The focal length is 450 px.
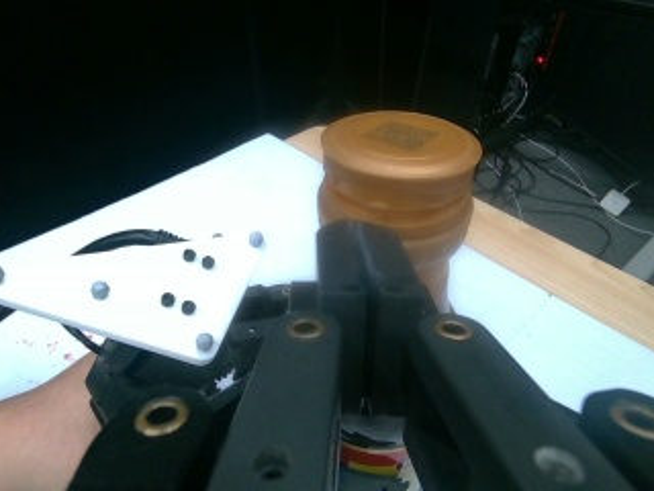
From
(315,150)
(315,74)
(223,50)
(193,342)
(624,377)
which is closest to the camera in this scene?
(193,342)

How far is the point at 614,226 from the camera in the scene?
4.959 ft

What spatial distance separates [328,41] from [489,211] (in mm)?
988

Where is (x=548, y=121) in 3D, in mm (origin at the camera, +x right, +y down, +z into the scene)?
(950, -531, 1914)

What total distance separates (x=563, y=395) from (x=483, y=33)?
4.485 feet

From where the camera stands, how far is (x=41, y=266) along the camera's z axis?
5.14 inches

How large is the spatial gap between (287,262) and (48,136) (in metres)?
0.717

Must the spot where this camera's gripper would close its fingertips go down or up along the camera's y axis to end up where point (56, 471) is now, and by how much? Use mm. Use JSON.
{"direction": "down", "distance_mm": 90}

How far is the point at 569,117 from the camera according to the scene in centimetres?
176.9

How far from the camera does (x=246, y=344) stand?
0.635 ft

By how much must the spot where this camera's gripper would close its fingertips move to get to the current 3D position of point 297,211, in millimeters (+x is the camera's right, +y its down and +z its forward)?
(-38, -43, 365)

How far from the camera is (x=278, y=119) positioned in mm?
1310

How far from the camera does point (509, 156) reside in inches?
72.36

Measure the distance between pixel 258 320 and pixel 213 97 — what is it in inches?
40.14

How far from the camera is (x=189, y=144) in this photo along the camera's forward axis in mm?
1115

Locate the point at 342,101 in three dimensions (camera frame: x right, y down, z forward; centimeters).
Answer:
(4.9, -46.8, 144.2)

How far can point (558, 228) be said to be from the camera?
1501 millimetres

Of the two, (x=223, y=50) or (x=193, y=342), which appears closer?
(x=193, y=342)

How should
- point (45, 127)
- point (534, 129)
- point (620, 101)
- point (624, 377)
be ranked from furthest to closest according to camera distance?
point (534, 129) → point (620, 101) → point (45, 127) → point (624, 377)

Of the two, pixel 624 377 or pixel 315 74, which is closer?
pixel 624 377

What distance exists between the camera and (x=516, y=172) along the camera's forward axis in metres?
1.747

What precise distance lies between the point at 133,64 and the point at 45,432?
913 mm

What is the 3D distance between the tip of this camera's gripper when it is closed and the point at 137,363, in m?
0.081

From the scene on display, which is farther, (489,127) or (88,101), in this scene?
(489,127)

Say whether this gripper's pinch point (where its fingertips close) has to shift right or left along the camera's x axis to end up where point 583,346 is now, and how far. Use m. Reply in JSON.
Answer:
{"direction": "right", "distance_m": 0.195}

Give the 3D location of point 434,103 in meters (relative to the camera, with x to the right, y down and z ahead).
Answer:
(0.382, -0.507, 1.590)

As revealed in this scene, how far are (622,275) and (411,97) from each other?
1.295m
